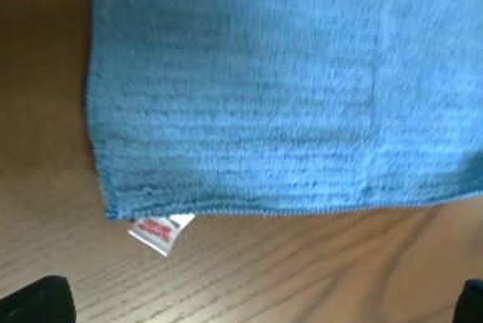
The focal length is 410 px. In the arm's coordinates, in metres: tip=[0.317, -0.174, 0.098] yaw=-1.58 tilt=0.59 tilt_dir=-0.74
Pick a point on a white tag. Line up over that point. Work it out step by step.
White tag: pixel (158, 230)
Spot straight below the gripper: (169, 221)
Gap right in the picture ≈ -0.005 m
Gap up in the picture ≈ -0.004 m
Picture right, in the arm's axes = (cos(yaw), sin(yaw)) = (cos(-1.58), sin(-1.58)) = (-0.009, -1.000)
Picture up, in the arm's axes = (-sin(yaw), cos(yaw)) = (1.000, -0.009)
Move = gap right · picture right + gap up · picture up = -0.005 · (-0.009, -1.000) + (-0.004) · (1.000, -0.009) = (-0.004, 0.005) m
Goal = tip + move = (0.317, -0.174) + (-0.004, 0.005) = (0.313, -0.169) m
Length of the move = √((-0.004)² + 0.005²) = 0.006 m
Lined up to begin with (within 0.02 m)? 0.006 < 0.02, so yes
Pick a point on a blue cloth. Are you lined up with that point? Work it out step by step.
Blue cloth: pixel (328, 60)
Spot straight below the gripper: (169, 221)
Gap right in the picture ≈ 0.084 m
Gap up in the picture ≈ 0.081 m
Picture right, in the arm's axes = (cos(yaw), sin(yaw)) = (cos(-1.58), sin(-1.58)) = (-0.009, -1.000)
Picture up, in the arm's axes = (-sin(yaw), cos(yaw)) = (1.000, -0.009)
Move = gap right · picture right + gap up · picture up = 0.084 · (-0.009, -1.000) + 0.081 · (1.000, -0.009) = (0.080, -0.085) m
Goal = tip + move = (0.317, -0.174) + (0.080, -0.085) = (0.397, -0.259) m
Length of the move = √(0.080² + (-0.085)²) = 0.117 m
Lined up (within 0.02 m)? 0.117 ≥ 0.02, so no
